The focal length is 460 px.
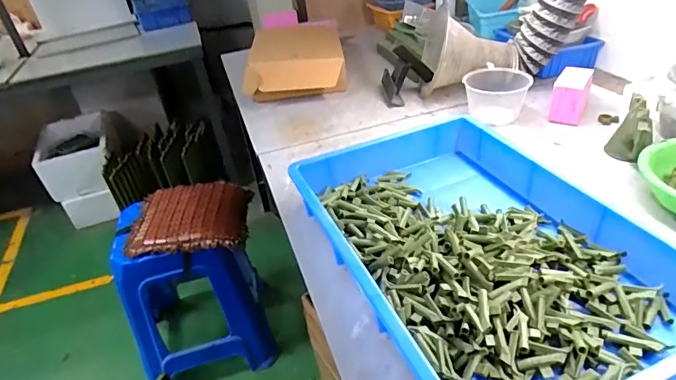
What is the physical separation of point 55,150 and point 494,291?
6.062ft

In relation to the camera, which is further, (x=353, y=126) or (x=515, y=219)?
(x=353, y=126)

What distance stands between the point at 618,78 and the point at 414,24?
602 millimetres

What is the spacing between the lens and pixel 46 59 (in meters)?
1.757

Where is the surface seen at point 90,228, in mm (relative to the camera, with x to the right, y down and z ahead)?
(-1047, 163, 1932)

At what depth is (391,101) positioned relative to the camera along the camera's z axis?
1123 mm

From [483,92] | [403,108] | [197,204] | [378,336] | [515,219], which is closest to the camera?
[378,336]

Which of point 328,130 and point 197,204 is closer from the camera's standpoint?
point 328,130

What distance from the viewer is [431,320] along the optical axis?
551mm

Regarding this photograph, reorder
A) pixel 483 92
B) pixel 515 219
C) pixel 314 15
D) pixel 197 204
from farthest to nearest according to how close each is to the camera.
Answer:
pixel 314 15 → pixel 197 204 → pixel 483 92 → pixel 515 219

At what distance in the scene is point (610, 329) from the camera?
0.536m

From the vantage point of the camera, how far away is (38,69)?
1.729m

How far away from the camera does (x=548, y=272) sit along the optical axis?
577 mm

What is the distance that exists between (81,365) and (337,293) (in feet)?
4.213

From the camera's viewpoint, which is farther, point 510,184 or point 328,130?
point 328,130

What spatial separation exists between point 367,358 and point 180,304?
3.970 feet

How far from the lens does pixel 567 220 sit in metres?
0.699

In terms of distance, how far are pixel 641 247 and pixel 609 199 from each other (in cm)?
18.2

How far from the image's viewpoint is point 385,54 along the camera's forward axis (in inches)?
56.20

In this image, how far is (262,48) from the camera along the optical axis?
1250 millimetres

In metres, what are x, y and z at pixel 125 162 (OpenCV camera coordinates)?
(-0.829, -0.109, 1.783)

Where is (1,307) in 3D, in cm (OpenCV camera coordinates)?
(-122.8, 43.0, 166.6)

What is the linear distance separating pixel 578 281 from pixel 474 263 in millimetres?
132
